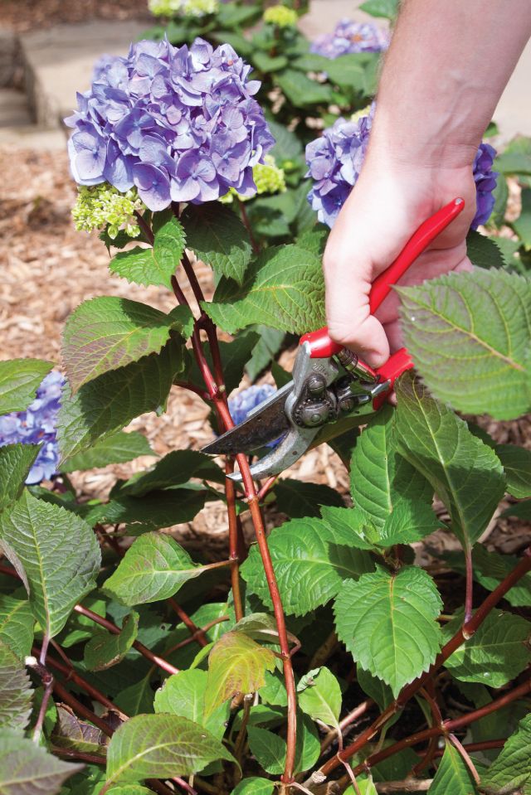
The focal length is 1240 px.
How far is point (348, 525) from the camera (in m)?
0.737
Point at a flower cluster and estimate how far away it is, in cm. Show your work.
Position in the image: (170, 125)
Edge pixels: (74, 132), (263, 117)
Span in the image = √((263 − 74)² + (132 − 117)²) = 190 px
True span ≈ 11.1 cm
Distance = focal length × true span / span in the image = 1240 × 11.1 / 190 = 72.4 cm
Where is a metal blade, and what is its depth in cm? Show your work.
Position in the image: (255, 427)
Edge pixels: (211, 454), (292, 389)
Span in the image = √((292 − 211)² + (454 − 389)²) = 104 px
True span ≈ 6.4 cm
Distance = focal length × true span / span in the image = 1240 × 6.4 / 104 = 76.3 cm
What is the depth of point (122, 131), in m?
0.715
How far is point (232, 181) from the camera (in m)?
0.735
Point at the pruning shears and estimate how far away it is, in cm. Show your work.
Position in the image: (327, 377)
Edge pixels: (240, 479), (464, 203)
Span in the image = √((464 − 240)² + (479 − 203)²) = 355 px
True span ≈ 21.4 cm
Distance = focal length × true span / span in the image = 1240 × 21.4 / 355 = 74.7 cm
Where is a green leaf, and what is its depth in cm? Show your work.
Position in the image: (450, 459)
Edge pixels: (400, 380), (488, 522)
Span in the image = √((488 − 400)² + (522 − 380)²) = 167 px
True span ≈ 9.5 cm
Distance = focal length × true span / span in the image = 1240 × 9.5 / 167 = 70.5 cm
